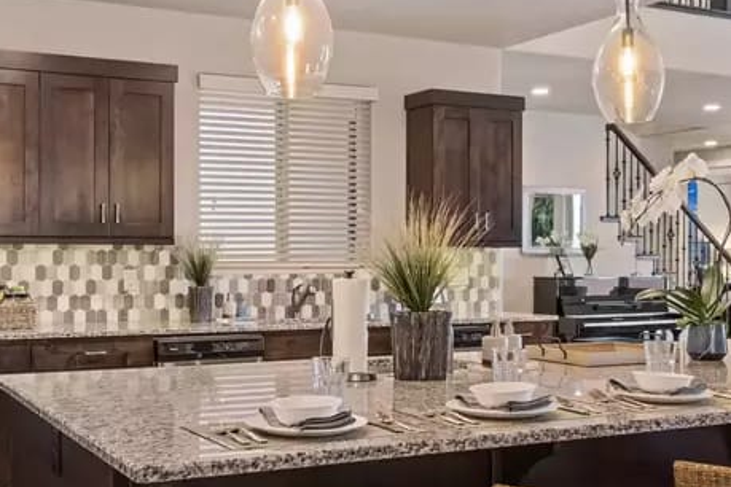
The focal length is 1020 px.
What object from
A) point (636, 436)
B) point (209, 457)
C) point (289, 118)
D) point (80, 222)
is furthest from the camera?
point (289, 118)

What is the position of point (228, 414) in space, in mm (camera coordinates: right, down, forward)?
(-342, 427, 2514)

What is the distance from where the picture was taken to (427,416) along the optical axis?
8.24ft

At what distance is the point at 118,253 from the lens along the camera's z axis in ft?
19.2

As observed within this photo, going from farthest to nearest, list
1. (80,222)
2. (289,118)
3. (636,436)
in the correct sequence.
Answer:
(289,118)
(80,222)
(636,436)

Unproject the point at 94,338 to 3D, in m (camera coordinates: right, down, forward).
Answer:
(-1.39, 0.49, 5.15)

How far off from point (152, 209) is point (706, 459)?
3.58 meters

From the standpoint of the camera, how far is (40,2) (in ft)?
18.5

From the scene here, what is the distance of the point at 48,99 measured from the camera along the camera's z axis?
541 cm

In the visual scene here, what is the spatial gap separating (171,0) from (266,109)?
37.2 inches

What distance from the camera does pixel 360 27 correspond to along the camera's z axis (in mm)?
6523

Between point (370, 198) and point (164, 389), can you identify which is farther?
point (370, 198)

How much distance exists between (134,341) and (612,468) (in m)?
3.08

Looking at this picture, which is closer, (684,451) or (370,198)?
(684,451)

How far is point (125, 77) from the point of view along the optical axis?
5.62 meters

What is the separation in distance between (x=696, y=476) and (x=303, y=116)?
15.1 ft

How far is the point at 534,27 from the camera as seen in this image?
652 cm

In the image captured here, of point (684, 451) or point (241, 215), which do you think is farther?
point (241, 215)

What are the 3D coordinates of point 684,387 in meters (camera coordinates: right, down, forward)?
(0.88, 0.40, 2.86)

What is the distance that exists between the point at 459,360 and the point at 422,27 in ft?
11.0

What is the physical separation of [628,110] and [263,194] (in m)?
3.14

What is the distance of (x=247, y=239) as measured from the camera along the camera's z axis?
632cm

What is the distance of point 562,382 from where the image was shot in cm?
316
